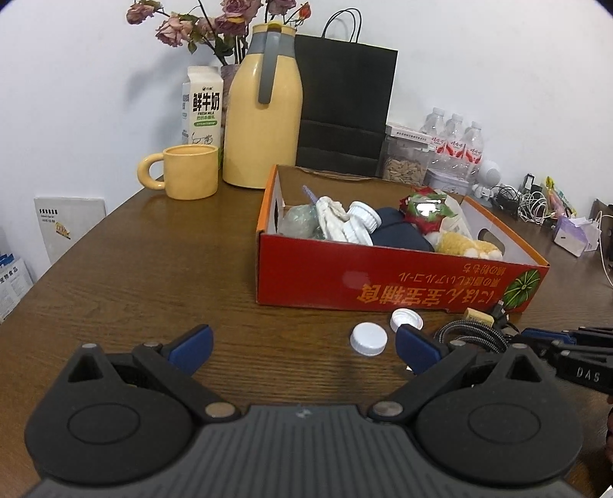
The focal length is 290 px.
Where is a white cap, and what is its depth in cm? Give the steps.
Pixel: (369, 338)
Opposite edges: (351, 333), (386, 345)
Span in the image = √((386 - 351)² + (345 - 333)²) = 37 px
Physical span ≈ 3.0 cm
Distance from the camera = focal length × physical span / span in the image = 290 × 3.0 / 37 = 23.5 cm
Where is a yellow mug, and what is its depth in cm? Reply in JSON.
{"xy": [190, 166], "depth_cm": 41.1}
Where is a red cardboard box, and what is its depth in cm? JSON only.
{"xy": [299, 272], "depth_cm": 23.0}
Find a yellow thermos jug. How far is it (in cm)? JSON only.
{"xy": [264, 104], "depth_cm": 43.0}
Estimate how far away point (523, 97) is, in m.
0.59
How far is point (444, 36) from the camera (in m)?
0.53
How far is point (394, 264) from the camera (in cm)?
22.8
